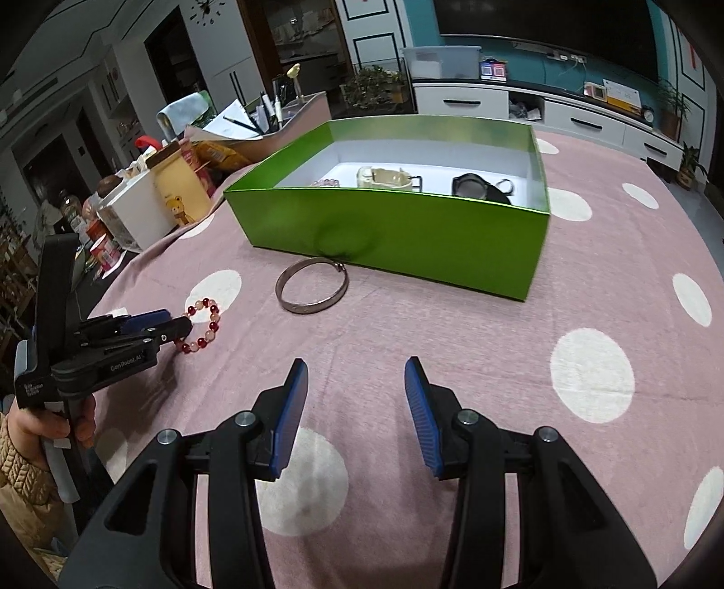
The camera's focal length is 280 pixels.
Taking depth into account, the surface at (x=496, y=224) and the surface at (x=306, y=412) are 158 mm apart.
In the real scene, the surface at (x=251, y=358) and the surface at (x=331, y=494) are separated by 113 mm, point to point.
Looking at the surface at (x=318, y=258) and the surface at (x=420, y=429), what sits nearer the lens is the surface at (x=420, y=429).
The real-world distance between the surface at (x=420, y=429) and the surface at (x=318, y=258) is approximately 185 mm.
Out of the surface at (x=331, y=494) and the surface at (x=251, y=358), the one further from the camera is the surface at (x=251, y=358).
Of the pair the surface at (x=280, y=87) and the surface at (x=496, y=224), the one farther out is the surface at (x=280, y=87).
